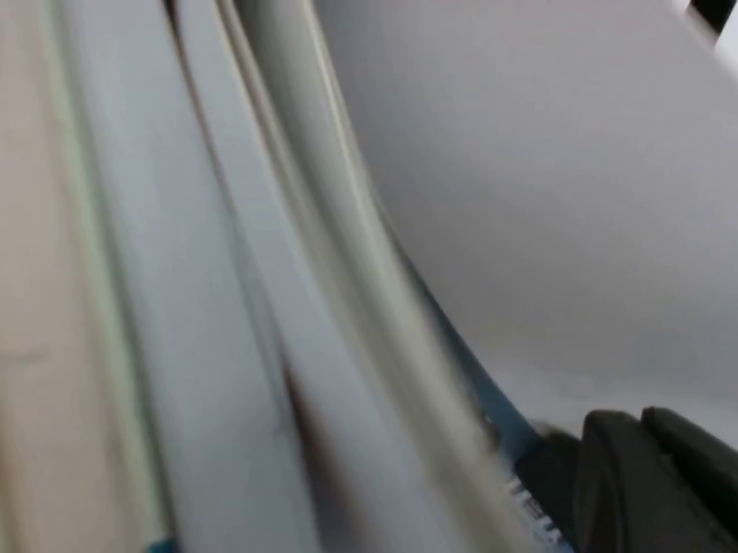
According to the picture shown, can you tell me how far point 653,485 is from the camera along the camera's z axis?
0.089 metres

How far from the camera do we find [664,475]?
91mm

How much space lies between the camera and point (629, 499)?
0.289ft

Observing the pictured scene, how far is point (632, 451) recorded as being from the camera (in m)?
0.098
